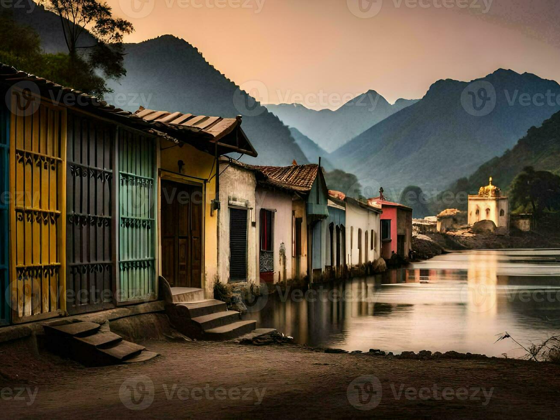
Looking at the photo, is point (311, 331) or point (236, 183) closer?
point (311, 331)

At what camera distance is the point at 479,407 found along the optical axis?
213 inches

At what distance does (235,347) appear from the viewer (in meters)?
9.84

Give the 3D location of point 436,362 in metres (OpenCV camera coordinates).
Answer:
(2.36, 2.30, 8.65)

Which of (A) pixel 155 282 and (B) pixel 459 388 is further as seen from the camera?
(A) pixel 155 282

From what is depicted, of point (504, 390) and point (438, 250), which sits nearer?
point (504, 390)

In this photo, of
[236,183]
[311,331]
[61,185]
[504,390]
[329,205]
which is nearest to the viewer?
[504,390]

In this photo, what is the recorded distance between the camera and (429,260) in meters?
56.7

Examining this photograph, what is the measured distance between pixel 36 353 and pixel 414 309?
1230 cm

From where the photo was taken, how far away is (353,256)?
3581 cm

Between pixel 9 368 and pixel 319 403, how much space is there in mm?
3687

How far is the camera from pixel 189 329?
415 inches

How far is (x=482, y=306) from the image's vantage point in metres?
18.1

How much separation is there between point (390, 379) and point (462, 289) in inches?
739

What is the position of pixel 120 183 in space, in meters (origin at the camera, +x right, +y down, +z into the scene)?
(-2.74, -0.46, 9.85)

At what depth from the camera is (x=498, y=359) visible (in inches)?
352

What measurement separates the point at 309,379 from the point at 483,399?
209cm

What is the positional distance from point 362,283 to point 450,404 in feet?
77.0

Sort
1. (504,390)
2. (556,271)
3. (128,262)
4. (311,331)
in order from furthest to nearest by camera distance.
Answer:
1. (556,271)
2. (311,331)
3. (128,262)
4. (504,390)

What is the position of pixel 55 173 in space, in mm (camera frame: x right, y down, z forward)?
(-3203, -517, 8204)

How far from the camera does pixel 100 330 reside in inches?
331

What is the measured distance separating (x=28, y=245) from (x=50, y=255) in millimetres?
491

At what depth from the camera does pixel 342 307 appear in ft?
56.8
